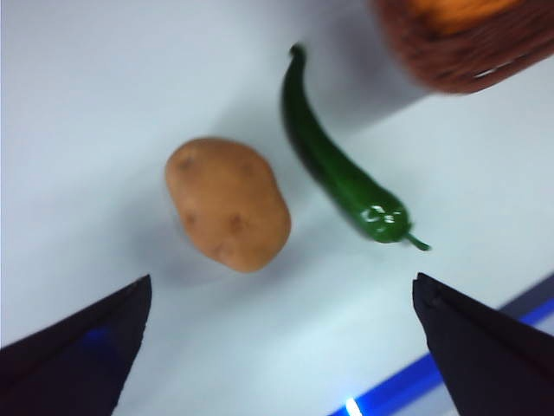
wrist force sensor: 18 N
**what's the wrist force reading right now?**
18 N

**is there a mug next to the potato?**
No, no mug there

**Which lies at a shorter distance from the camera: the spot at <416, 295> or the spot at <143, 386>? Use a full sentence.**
Of the spot at <416, 295> and the spot at <143, 386>, the shallower in depth is the spot at <416, 295>.

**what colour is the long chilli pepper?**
The chilli pepper is dark green.

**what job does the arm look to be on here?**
Probably picking up vegetables

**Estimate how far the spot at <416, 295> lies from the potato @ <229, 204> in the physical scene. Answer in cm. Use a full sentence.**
The real-world distance between the potato @ <229, 204> and the spot at <416, 295> is approximately 11.8 cm.

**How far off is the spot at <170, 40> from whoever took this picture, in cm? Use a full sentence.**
The photo places the spot at <170, 40> at a depth of 31.4 cm.

